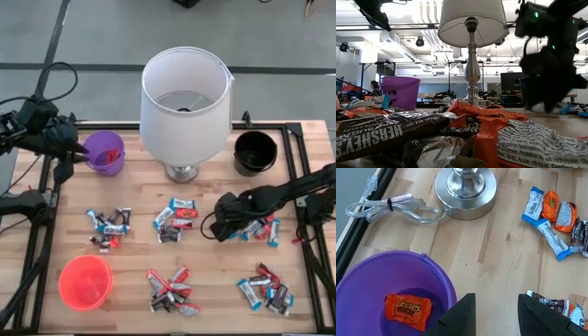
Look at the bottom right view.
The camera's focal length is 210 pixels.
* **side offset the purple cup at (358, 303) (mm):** 179 to the left
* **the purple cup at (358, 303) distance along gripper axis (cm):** 16
